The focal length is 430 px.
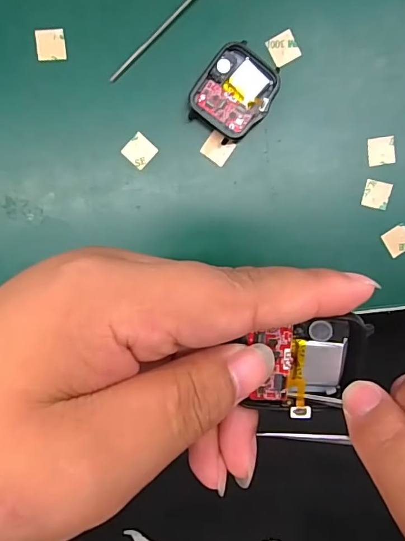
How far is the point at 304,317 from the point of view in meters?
0.12

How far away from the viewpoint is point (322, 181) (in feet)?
0.82

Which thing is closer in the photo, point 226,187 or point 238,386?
point 238,386

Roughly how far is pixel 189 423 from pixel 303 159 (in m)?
0.18

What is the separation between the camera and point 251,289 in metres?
0.12

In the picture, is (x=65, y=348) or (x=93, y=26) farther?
(x=93, y=26)

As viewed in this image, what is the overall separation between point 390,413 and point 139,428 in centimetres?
7.4

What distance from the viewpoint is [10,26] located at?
234 mm

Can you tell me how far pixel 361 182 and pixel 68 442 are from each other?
21.5cm

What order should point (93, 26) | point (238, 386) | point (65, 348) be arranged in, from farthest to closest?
1. point (93, 26)
2. point (238, 386)
3. point (65, 348)

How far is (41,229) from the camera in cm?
24.8

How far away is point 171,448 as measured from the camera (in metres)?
0.11

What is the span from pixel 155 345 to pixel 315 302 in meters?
0.05

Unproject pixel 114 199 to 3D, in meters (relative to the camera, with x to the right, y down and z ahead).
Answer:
(-0.050, -0.040, 0.247)

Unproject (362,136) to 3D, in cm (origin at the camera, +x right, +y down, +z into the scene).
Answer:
(9.1, -7.6, 24.7)

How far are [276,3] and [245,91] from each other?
0.172 feet

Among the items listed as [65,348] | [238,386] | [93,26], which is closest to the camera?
[65,348]

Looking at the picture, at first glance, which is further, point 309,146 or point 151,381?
point 309,146

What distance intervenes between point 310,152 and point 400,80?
64mm

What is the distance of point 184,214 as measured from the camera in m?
0.25

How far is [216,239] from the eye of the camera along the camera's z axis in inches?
9.88

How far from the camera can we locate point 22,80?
237mm

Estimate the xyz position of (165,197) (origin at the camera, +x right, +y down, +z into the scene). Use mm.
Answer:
(-21, -41, 247)
